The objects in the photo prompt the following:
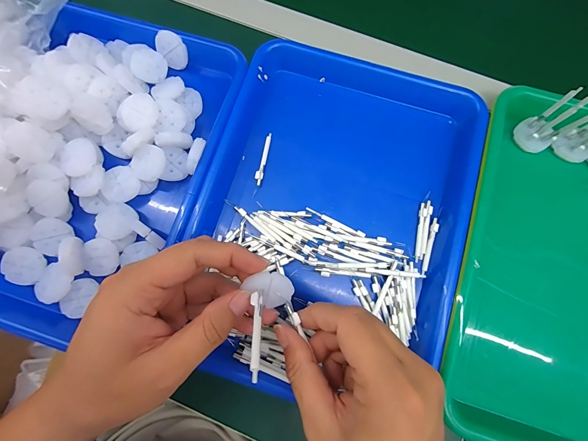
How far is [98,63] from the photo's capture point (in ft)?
0.964

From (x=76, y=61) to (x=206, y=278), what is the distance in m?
0.256

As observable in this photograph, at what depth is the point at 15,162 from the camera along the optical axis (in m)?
0.268

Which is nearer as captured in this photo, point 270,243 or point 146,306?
point 146,306

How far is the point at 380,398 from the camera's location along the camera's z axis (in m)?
0.148

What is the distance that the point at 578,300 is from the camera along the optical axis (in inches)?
14.25

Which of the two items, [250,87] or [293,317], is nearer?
[293,317]

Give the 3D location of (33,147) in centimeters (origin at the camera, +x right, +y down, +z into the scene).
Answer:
(-24.5, -6.9, 27.1)

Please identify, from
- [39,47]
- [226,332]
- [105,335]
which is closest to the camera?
[105,335]

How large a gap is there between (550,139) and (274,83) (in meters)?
0.289

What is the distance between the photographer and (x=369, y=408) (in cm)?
15.1

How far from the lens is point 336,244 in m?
0.285

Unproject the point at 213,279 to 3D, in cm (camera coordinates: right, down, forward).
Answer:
(-6.3, 4.6, 22.4)

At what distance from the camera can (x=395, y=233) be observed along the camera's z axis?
29.0cm

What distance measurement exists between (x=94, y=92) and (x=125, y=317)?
0.801 ft

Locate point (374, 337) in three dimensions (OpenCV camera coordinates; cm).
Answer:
(4.8, 6.9, 17.1)

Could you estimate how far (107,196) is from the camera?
287mm

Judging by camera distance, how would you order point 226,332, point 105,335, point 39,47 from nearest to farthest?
1. point 105,335
2. point 226,332
3. point 39,47

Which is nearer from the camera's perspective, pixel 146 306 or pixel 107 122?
pixel 146 306

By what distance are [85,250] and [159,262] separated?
15.0cm

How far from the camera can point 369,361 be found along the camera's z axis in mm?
159

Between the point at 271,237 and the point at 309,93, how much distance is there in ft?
0.552

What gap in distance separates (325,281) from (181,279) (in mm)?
143
